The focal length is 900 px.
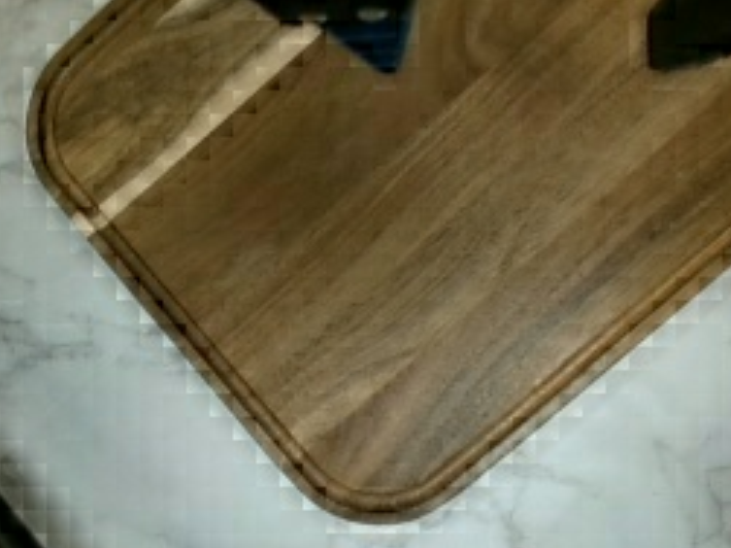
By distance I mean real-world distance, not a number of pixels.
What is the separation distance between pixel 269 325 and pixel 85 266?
0.359 feet

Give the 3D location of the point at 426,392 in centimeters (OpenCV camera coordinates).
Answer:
(3.0, 5.9, 44.7)

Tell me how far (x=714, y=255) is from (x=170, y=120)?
0.285 metres

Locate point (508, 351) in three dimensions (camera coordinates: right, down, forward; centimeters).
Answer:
(7.1, 3.8, 44.7)

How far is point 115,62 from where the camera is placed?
0.482 m

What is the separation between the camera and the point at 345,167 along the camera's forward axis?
46.1cm

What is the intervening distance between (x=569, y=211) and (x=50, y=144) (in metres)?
0.277

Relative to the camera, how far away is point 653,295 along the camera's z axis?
1.464 feet

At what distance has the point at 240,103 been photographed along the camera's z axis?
470 mm

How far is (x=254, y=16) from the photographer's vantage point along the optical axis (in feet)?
1.554

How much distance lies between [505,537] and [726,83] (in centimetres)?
25.1

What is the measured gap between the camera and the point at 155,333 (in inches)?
18.77

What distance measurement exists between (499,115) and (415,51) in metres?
0.054

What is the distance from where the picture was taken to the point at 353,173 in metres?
0.460

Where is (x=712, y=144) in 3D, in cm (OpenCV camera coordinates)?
(17.0, -6.4, 44.8)

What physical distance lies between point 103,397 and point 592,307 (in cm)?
25.8

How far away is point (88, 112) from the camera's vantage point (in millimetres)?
481

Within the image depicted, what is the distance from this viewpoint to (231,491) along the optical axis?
46.5cm
